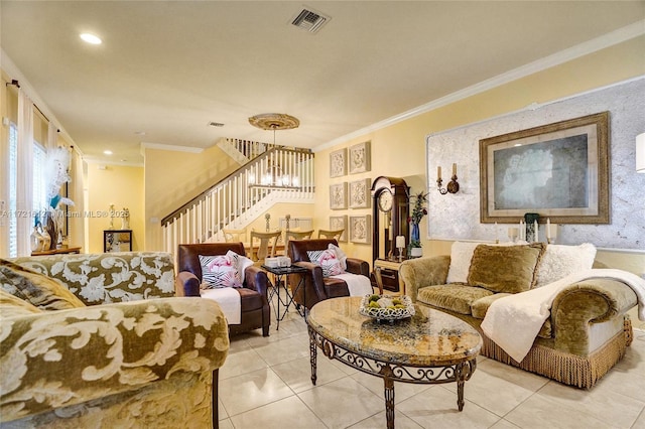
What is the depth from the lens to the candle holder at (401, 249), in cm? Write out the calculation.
Opposite edges: (400, 235), (400, 261)
True size across the view ≈ 34.9 cm
Size in the image = 261 - 235 = 26 px
Focal length ≈ 320 px
Depth = focal length × true size / size in the image = 320 × 34.9 / 26 = 429.5 cm
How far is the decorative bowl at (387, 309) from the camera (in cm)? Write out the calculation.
Opposite edges: (359, 307), (415, 310)
True size across the view ≈ 33.4 cm
Size in the image = √((415 - 359)² + (310 - 307)²) = 56 px
Depth = focal length × true size / size in the image = 320 × 33.4 / 56 = 190.9 cm
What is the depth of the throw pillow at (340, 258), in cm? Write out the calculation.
Opposite edges: (329, 243), (346, 269)
True size across the view ≈ 39.5 cm
Size in the image = √((346 - 329)² + (269 - 243)²) = 31 px
Depth = focal length × true size / size in the image = 320 × 39.5 / 31 = 407.7 cm
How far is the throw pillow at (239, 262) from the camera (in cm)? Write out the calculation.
Opposite edges: (227, 251), (247, 267)
True size across the view ≈ 27.9 cm
Size in the image = √((247 - 227)² + (267 - 251)²) = 26 px
Depth = focal length × true size / size in the image = 320 × 27.9 / 26 = 343.4 cm
